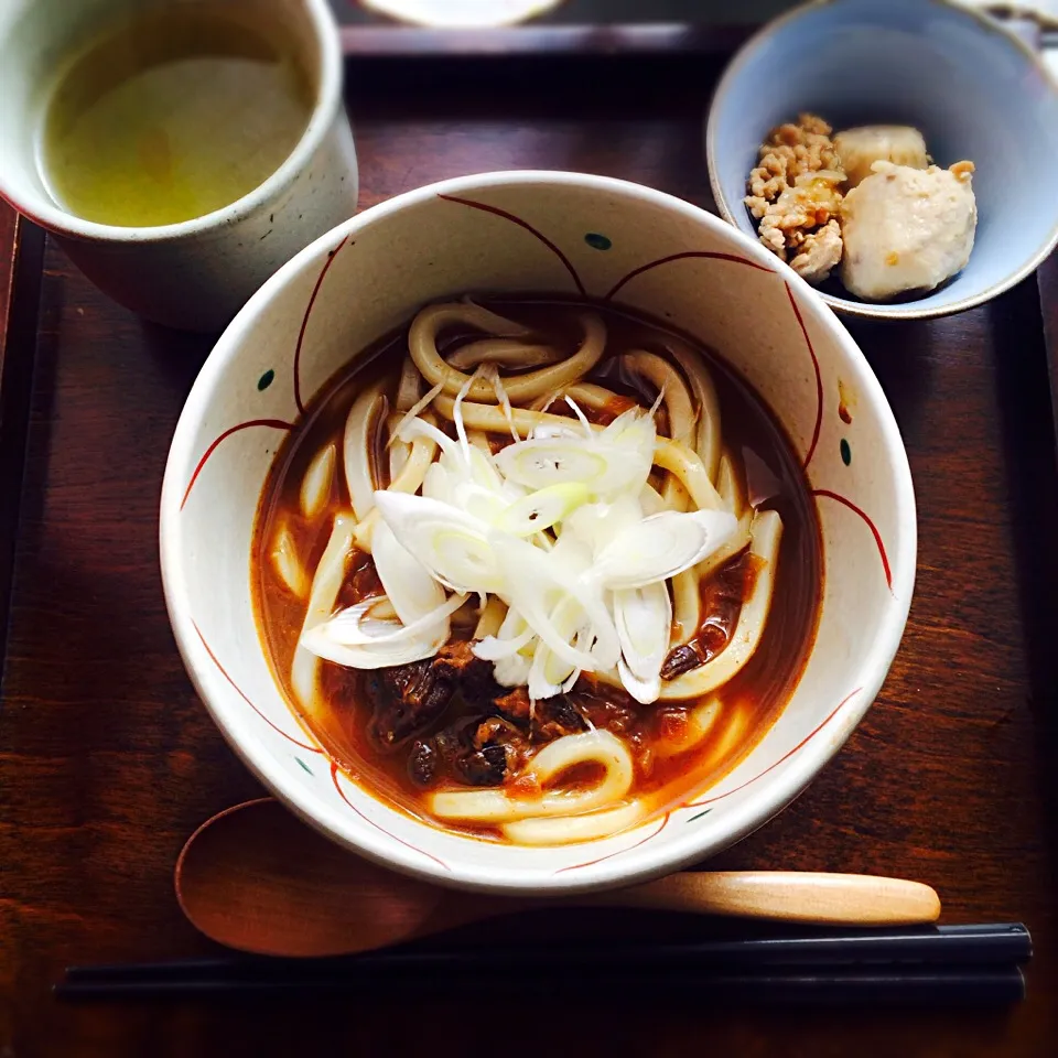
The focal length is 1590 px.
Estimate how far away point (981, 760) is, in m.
0.366
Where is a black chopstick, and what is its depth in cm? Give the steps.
Pixel: (644, 962)
Edge pixels: (55, 989), (1027, 956)
Apparent span = sqrt((1027 - 55)**2 + (989 - 956)**2) = 973 px
True span ~ 21.7 cm
Distance from the camera = focal length * true span / apparent span = 1590 * 21.7 / 973 = 35.5 cm
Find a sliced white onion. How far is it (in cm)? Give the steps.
Pixel: (384, 630)
Edge pixels: (302, 637), (465, 600)
Apparent span = sqrt((465 - 302)**2 + (637 - 600)**2) = 167 px
True span ~ 3.6 cm
Distance from the camera = focal length * true span / apparent span = 1590 * 3.6 / 167 = 34.3 cm
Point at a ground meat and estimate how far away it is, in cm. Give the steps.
Pixel: (800, 195)
Edge pixels: (798, 118), (809, 281)
Apparent span = sqrt((809 - 798)**2 + (281 - 118)**2) = 163 px
True span ~ 3.9 cm
Distance from the camera = focal length * true span / apparent span = 1590 * 3.9 / 163 = 38.0 cm
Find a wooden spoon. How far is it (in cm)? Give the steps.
Pixel: (385, 908)
Edge pixels: (175, 881), (936, 903)
Apparent span = sqrt((936 - 175)**2 + (903 - 881)**2) = 761 px
True span ~ 16.9 cm
Distance from the camera = focal length * true span / apparent span = 1590 * 16.9 / 761 = 35.3 cm
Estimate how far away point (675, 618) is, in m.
0.349
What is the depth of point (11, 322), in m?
0.380
